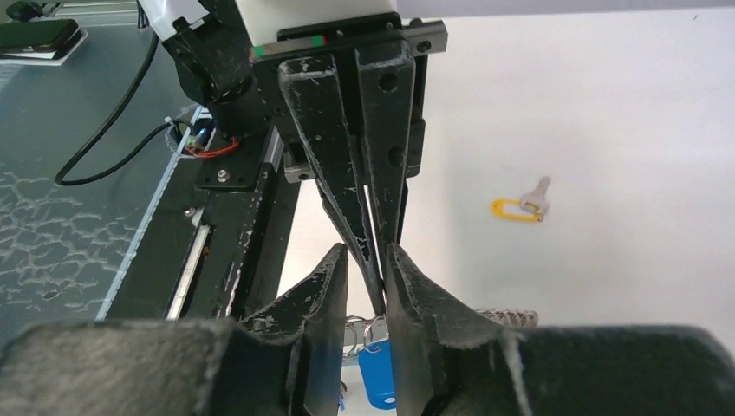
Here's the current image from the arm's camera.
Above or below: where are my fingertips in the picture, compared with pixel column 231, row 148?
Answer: below
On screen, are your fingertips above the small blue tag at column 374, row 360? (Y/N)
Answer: Y
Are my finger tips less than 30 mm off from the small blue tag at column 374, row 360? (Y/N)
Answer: N
